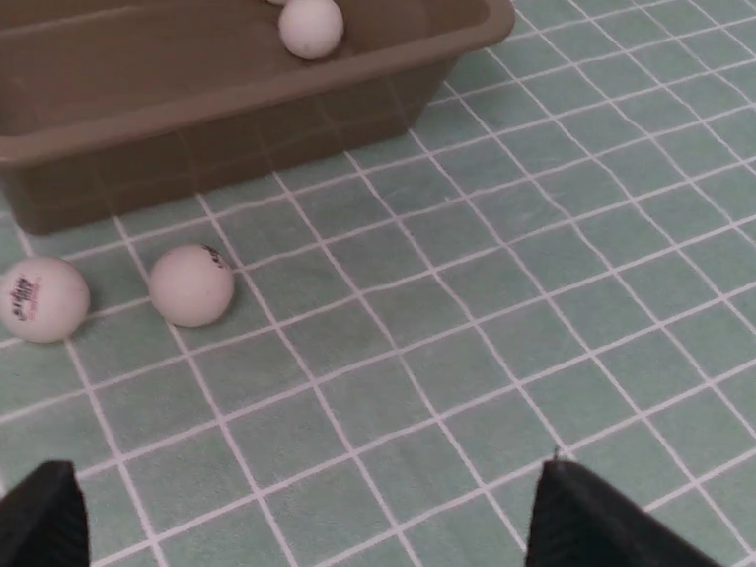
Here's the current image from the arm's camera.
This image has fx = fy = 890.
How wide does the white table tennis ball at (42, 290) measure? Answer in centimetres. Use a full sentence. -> The breadth of the white table tennis ball at (42, 290) is about 3.9 cm.
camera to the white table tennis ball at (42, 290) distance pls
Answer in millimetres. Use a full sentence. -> The camera sees the white table tennis ball at (42, 290) at a depth of 385 mm.
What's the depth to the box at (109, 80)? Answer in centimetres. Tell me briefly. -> The depth of the box at (109, 80) is 53.2 cm.
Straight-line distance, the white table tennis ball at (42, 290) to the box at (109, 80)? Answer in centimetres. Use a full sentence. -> The direct distance between the white table tennis ball at (42, 290) and the box at (109, 80) works out to 19.5 cm.
